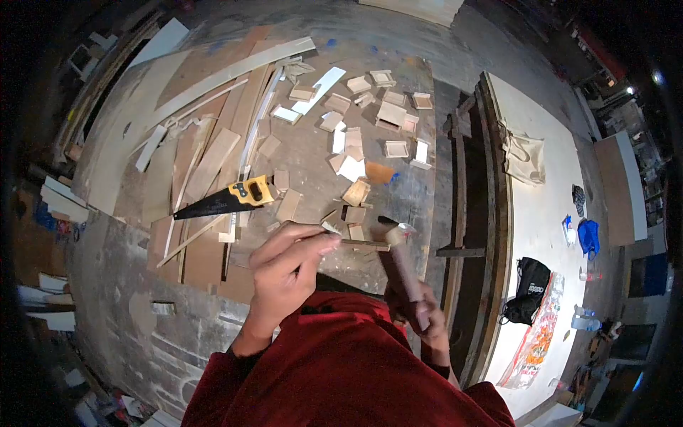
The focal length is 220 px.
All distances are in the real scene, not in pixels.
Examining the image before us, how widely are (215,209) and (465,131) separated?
164.9 centimetres

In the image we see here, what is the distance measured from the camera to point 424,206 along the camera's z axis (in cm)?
77.0

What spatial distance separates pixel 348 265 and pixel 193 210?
56.8 cm

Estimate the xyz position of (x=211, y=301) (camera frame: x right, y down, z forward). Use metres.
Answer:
(-0.925, 0.610, 1.214)

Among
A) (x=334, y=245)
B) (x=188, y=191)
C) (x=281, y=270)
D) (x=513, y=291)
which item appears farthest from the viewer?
(x=513, y=291)

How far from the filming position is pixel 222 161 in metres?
0.65

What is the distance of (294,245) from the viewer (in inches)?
8.17

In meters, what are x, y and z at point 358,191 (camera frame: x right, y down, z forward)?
(0.042, -0.071, 0.751)

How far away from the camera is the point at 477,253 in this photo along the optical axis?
107.3cm

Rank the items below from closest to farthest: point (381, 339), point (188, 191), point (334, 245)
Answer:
point (334, 245)
point (381, 339)
point (188, 191)

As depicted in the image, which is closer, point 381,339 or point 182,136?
point 381,339

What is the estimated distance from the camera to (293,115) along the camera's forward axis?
2.518ft

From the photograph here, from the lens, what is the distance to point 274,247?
21.1cm

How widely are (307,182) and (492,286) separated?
3.251ft

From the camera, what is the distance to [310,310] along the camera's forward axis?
444 millimetres

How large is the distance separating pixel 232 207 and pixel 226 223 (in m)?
0.05

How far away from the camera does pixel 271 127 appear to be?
0.76 meters

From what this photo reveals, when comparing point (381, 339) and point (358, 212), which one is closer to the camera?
point (381, 339)

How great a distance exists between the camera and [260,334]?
26.1cm

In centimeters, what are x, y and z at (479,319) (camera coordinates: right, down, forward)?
(70.1, 56.0, 90.1)

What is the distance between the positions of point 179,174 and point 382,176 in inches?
30.53

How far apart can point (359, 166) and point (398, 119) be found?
0.25m

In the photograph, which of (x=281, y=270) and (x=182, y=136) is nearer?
(x=281, y=270)
